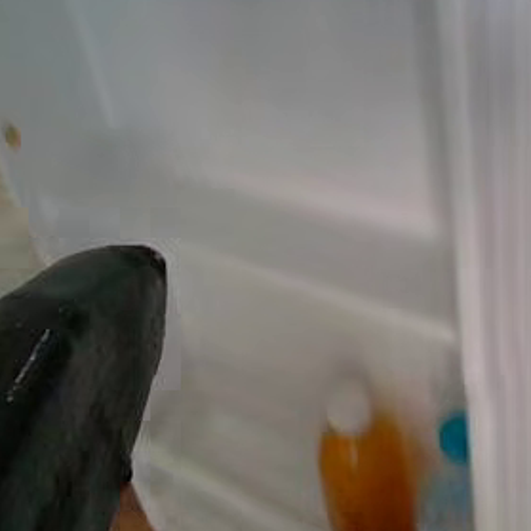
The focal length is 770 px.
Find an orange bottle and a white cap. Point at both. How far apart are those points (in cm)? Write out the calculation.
Orange bottle: at (366, 457), depth ≈ 47.7 cm
White cap: at (349, 410), depth ≈ 47.0 cm
Gap in the image plane ≈ 3.3 cm
Depth gap = 47.7 − 47.0 = 0.7 cm
Total distance = √(gap in the image plane² + depth gap²) = √(3.3² + 0.7²) = 3.4 cm
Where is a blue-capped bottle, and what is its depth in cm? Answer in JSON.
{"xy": [446, 505], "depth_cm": 42.1}
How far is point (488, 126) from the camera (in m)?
0.227
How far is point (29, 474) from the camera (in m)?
0.063
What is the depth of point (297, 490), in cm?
54.4
